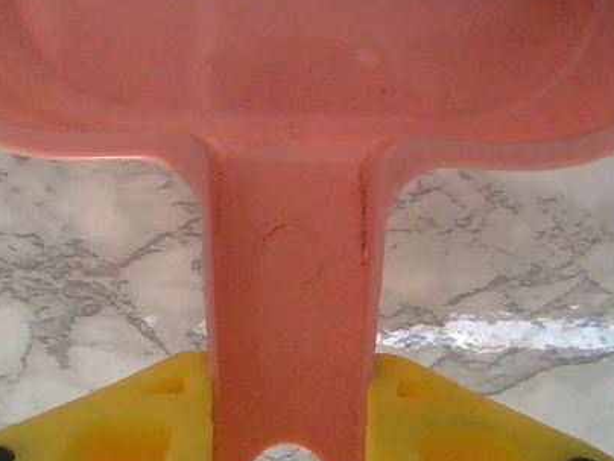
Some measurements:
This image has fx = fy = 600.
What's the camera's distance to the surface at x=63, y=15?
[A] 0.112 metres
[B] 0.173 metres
[A] 0.112 metres
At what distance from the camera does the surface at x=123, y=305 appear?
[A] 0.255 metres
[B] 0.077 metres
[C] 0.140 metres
[C] 0.140 metres
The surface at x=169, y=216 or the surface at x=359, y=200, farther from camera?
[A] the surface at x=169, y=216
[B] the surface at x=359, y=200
[A] the surface at x=169, y=216
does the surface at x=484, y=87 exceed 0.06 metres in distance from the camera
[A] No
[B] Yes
[B] Yes
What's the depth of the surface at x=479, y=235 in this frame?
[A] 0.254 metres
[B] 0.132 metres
[B] 0.132 metres
